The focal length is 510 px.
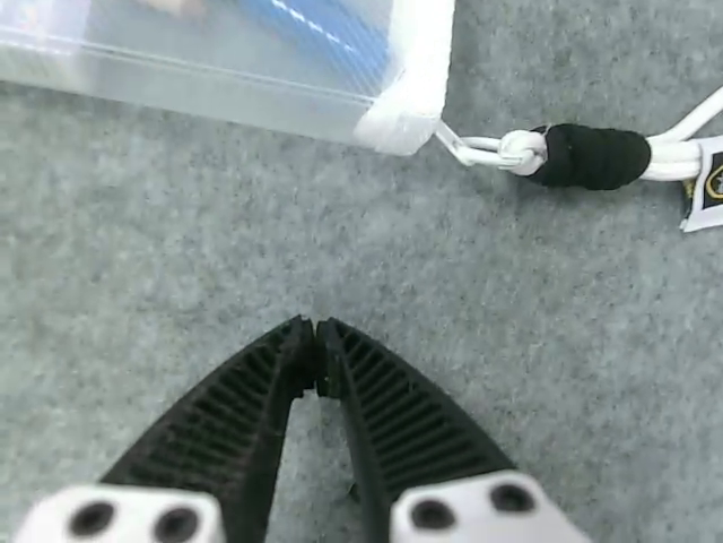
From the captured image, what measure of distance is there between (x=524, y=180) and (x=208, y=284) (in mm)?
95

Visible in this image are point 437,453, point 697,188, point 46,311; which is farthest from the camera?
point 697,188

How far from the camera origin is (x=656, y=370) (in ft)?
0.50

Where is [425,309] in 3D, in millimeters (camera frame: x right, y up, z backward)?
(20, -12, -144)

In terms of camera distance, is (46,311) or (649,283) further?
(649,283)

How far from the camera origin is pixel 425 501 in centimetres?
7.4

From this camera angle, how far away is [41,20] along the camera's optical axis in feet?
0.43

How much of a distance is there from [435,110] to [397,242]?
37mm

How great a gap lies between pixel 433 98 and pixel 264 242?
60mm

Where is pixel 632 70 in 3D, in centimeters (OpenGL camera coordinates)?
(8.4, 6.0, -15.6)

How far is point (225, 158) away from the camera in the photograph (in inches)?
5.47

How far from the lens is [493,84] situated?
0.15 metres

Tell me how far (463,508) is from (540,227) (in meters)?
0.10

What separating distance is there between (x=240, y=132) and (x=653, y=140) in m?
0.12

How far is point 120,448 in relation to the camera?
13.0cm

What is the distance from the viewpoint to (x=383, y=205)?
0.14 metres

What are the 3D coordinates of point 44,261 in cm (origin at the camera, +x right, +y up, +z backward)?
(-7.9, 0.1, -13.1)

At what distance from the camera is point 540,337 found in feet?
0.48

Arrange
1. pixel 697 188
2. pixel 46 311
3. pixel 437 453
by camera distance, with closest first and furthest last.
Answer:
pixel 437 453 < pixel 46 311 < pixel 697 188

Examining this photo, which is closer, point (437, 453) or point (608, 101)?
point (437, 453)

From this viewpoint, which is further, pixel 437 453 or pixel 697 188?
pixel 697 188

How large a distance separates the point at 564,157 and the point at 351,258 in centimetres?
6.4

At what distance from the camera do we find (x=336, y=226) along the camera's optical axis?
142mm
